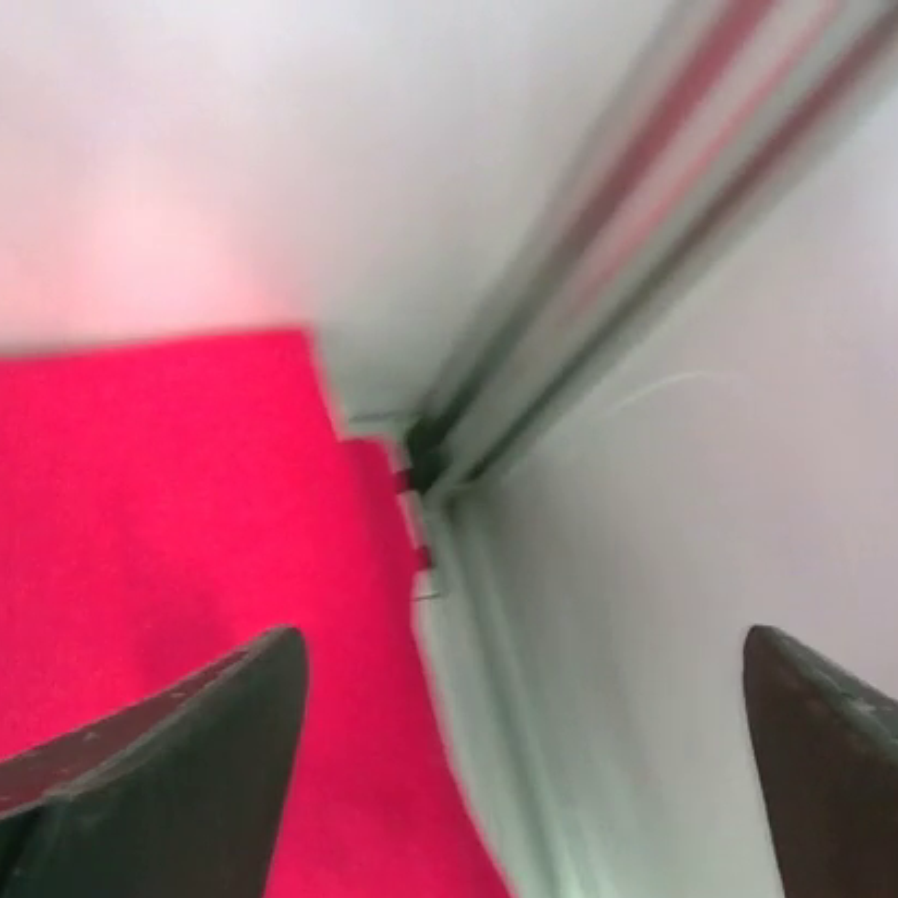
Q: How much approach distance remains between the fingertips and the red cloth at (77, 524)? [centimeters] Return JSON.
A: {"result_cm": 6.1}
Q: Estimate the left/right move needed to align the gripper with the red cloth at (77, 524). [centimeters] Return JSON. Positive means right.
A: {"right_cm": -11.6}
